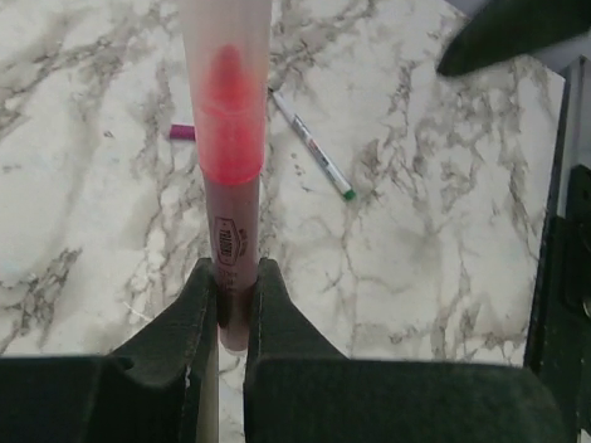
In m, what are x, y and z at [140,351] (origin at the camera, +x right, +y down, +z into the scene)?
(-0.026, 0.022, 0.083)

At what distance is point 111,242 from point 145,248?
0.03 meters

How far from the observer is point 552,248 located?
53.5 cm

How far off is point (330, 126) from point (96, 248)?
0.26 m

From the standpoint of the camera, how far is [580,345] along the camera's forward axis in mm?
495

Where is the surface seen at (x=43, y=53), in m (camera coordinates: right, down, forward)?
(-0.219, -0.146, 0.409)

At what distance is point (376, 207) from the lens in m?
0.47

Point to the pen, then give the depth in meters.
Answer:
(231, 225), 0.108 meters

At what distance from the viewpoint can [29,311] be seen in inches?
12.71

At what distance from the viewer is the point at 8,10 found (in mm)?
414

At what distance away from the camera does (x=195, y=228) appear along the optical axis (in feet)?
1.29

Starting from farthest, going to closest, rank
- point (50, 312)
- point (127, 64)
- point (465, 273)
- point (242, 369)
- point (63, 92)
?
point (465, 273) > point (127, 64) > point (63, 92) > point (242, 369) > point (50, 312)

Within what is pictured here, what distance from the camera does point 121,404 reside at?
0.04 metres

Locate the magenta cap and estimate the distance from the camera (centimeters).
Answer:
[181,131], 41.9 centimeters

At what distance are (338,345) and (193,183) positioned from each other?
179 millimetres

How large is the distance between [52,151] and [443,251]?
14.15 inches

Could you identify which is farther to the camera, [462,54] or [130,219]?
[130,219]

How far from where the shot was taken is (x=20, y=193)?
1.158 ft

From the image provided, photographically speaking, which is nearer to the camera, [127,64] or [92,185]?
[92,185]
